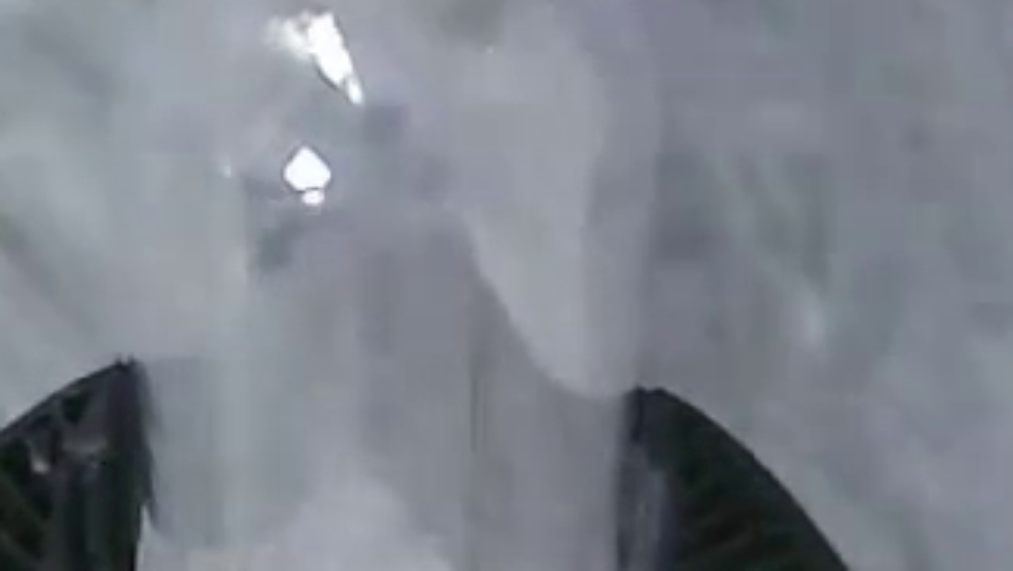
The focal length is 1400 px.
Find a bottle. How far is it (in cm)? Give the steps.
Position in the image: (384, 126)
Edges: (116, 308), (640, 308)
Size in the image = 640 - 116 = 524 px
Actual size ≈ 4.8 cm
Distance from the camera = focal length × actual size / size in the image = 1400 × 4.8 / 524 = 12.8 cm
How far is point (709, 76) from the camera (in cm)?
12.7
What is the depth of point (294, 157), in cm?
11.9
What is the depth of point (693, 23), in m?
0.125
